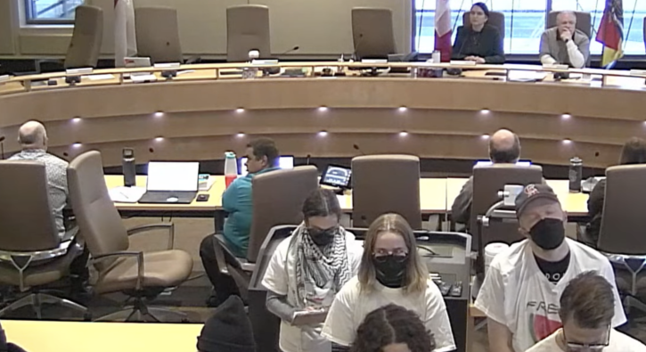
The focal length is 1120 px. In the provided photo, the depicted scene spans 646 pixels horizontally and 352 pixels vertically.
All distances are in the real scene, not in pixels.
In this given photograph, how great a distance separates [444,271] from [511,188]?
1.31 meters

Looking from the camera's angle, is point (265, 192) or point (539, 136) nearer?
point (265, 192)

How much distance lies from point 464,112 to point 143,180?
3020 millimetres

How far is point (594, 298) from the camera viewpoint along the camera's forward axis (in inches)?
116

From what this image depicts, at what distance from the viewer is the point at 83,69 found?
30.9 feet

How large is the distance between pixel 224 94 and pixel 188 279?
265cm

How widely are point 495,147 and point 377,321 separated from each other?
10.1 ft

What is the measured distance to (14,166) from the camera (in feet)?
18.7

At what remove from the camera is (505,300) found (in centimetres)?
363

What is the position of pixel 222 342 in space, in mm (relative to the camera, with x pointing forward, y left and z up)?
(3171, 282, -468)

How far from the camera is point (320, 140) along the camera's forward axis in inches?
360

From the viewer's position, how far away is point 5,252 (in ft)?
19.4

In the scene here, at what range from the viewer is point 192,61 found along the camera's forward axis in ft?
34.1

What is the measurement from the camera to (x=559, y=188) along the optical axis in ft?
21.5

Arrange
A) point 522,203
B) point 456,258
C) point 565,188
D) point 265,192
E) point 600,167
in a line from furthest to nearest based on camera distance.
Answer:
point 600,167 → point 565,188 → point 265,192 → point 456,258 → point 522,203

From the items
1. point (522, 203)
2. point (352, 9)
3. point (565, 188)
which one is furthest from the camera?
point (352, 9)

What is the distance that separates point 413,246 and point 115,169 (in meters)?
5.74

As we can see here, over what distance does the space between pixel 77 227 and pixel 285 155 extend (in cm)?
320

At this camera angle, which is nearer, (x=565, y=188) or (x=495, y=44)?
(x=565, y=188)

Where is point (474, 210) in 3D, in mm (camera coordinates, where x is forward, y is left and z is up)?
(5736, -779, -179)

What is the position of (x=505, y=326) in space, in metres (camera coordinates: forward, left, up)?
(3.66, -0.60, -0.49)

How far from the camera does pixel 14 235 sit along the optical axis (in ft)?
19.3
